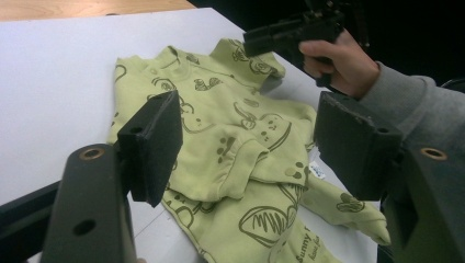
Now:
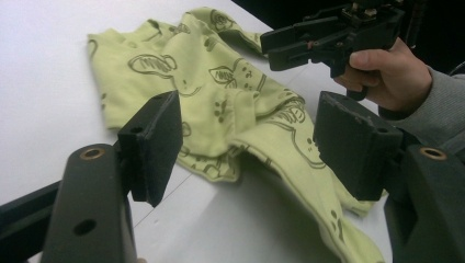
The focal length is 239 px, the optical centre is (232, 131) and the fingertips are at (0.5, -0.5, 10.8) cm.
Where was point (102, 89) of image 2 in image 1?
[117, 108]
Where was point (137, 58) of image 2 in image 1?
[156, 84]
